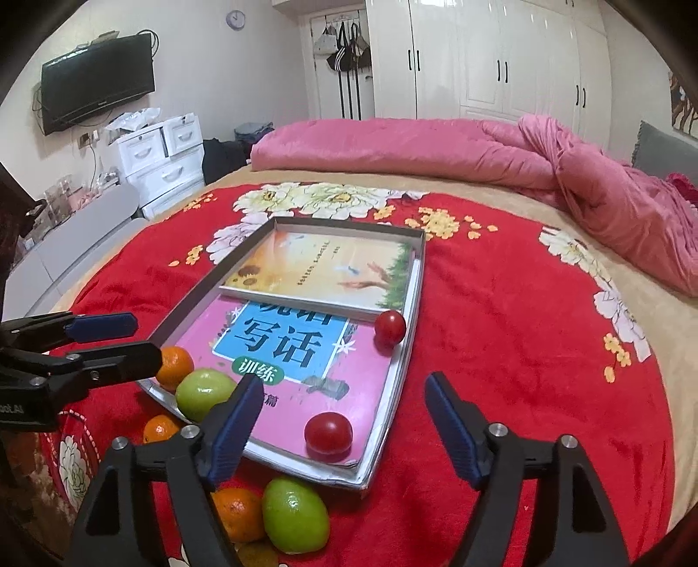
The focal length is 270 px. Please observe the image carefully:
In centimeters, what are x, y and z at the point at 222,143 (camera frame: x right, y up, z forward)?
(-82.2, 107.9, 140.7)

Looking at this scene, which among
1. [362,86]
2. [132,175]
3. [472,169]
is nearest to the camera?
[472,169]

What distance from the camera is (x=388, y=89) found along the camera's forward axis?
1.880m

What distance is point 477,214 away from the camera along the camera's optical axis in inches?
15.13

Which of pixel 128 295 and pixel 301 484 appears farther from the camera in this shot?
pixel 128 295

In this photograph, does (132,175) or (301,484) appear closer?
(301,484)

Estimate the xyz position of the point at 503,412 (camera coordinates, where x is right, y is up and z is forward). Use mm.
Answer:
(123, -84, 172)

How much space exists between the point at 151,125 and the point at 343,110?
2.509m

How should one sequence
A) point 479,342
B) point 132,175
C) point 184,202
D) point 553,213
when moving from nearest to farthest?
point 479,342, point 553,213, point 184,202, point 132,175

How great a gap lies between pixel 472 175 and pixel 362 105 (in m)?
2.874

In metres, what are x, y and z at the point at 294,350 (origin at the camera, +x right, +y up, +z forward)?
(-0.046, -0.040, 0.230)

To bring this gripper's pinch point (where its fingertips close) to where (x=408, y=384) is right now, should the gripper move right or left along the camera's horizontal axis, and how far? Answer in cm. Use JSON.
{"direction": "right", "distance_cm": 4.8}

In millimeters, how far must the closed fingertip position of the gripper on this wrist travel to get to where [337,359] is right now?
94

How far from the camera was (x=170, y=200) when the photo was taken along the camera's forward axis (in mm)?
1179

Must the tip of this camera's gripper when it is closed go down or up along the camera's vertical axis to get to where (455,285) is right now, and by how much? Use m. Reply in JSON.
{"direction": "up", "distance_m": 0.058}

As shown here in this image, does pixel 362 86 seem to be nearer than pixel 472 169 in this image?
No

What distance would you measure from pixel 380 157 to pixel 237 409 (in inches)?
27.03

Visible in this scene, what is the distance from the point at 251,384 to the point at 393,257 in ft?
0.848

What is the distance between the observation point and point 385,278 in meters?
0.288

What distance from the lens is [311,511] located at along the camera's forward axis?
0.115m

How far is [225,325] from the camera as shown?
258 millimetres

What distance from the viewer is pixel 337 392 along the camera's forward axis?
0.198 metres

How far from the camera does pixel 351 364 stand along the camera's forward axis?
0.217 metres

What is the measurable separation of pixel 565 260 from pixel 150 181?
164.5cm

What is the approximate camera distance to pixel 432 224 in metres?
0.377

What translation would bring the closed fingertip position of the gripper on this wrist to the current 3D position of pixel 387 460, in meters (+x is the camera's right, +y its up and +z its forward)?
(0.026, -0.066, 0.026)

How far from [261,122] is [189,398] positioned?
2.815 meters
